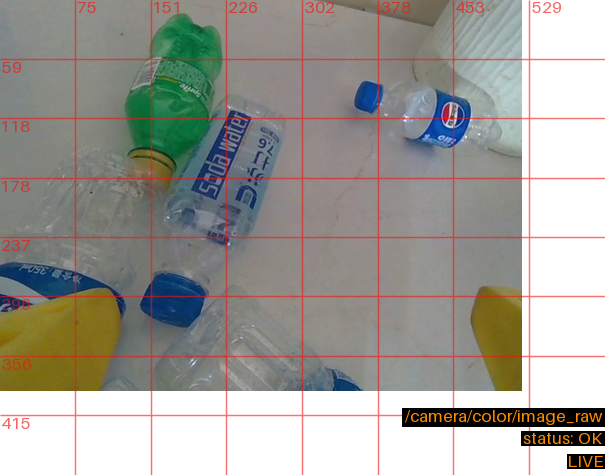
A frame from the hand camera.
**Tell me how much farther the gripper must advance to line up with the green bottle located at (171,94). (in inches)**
6.8 inches

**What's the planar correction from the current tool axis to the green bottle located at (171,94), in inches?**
3.3 inches to the left, 0.6 inches up

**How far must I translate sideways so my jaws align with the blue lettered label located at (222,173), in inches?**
1.7 inches to the left

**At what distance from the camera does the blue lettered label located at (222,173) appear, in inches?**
8.6 inches

